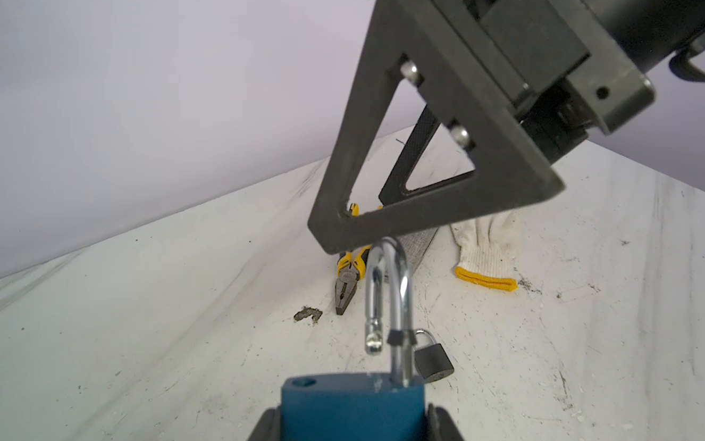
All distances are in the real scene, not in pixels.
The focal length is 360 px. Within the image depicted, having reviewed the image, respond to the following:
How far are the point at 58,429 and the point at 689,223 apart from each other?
0.753 m

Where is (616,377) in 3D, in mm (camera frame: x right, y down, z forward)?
(246, 137, 328)

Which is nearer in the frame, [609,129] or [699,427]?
[609,129]

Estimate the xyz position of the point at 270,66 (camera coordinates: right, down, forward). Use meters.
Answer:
(-0.123, -0.215, 0.544)

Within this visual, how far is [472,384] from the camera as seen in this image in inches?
13.08

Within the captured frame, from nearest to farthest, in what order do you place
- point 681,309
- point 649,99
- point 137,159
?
1. point 649,99
2. point 681,309
3. point 137,159

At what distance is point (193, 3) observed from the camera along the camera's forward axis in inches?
18.08

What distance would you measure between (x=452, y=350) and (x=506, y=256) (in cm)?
14.4

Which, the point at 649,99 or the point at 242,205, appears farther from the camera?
the point at 242,205

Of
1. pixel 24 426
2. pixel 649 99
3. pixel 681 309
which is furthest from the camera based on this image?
pixel 681 309

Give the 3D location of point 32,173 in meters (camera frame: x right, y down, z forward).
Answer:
(-0.411, -0.055, 0.467)

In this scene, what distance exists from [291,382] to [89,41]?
50.4 cm

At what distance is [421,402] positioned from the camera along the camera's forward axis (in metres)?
0.088

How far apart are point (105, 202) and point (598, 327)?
64.8 cm

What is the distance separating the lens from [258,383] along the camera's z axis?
1.139 feet

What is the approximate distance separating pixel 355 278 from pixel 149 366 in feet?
0.753

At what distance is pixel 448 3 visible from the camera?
88 millimetres

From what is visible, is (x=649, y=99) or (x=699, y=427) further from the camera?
(x=699, y=427)

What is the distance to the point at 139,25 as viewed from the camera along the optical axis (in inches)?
17.51

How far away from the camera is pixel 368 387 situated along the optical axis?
0.298 ft

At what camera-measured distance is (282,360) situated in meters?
0.363

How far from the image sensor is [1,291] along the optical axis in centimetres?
45.7

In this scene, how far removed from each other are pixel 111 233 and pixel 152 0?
31.4cm
